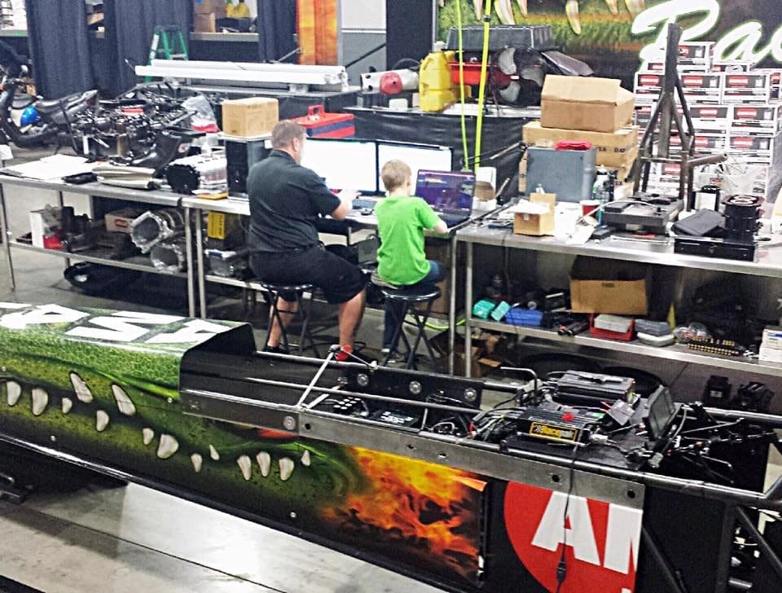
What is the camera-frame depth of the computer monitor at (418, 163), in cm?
477.7
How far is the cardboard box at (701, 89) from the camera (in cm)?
558.6
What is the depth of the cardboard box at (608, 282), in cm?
421.9
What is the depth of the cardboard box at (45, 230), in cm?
582.8
